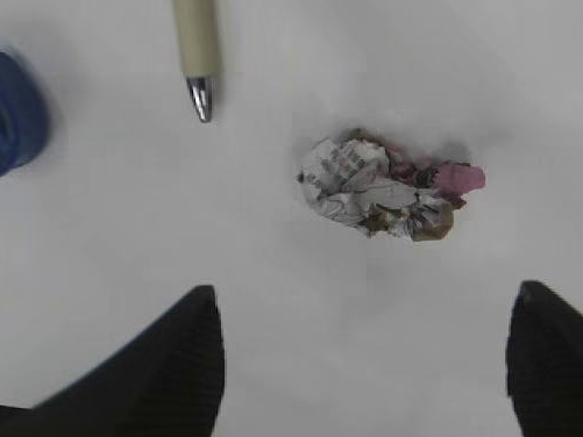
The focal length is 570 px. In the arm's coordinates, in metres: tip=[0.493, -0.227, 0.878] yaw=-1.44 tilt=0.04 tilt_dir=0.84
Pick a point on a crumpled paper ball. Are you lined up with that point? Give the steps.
Crumpled paper ball: at (385, 187)
Where the gripper would land: (364, 163)
Gap right in the image: about 0.007 m
Gap up in the image: about -0.007 m
Image right, in the arm's axes = (cos(yaw), sin(yaw)) = (cos(-1.44), sin(-1.44)) = (0.130, -0.991)
Image up, in the arm's axes = (-sin(yaw), cos(yaw)) = (0.991, 0.130)
Move = gap right * image right + gap up * image up = 0.007 * (0.130, -0.991) + (-0.007) * (0.991, 0.130) = (-0.006, -0.008) m
Target = tip + move = (0.493, -0.227) + (-0.006, -0.008) = (0.487, -0.235) m
Distance to move = sqrt((-0.006)^2 + (-0.008)^2) = 0.010 m
Lined up (within 0.02 m)? 0.010 < 0.02, so yes
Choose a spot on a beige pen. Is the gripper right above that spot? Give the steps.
Beige pen: at (190, 23)
Where the gripper would land: (364, 163)
Gap right in the image: about -0.057 m
Gap up in the image: about 0.045 m
Image right, in the arm's axes = (cos(yaw), sin(yaw)) = (cos(-1.44), sin(-1.44)) = (0.130, -0.991)
Image up, in the arm's axes = (-sin(yaw), cos(yaw)) = (0.991, 0.130)
Move = gap right * image right + gap up * image up = -0.057 * (0.130, -0.991) + 0.045 * (0.991, 0.130) = (0.037, 0.062) m
Target = tip + move = (0.493, -0.227) + (0.037, 0.062) = (0.530, -0.165) m
Distance to move = sqrt(0.037^2 + 0.062^2) = 0.072 m
Lined up (within 0.02 m)? 0.072 >= 0.02, so no
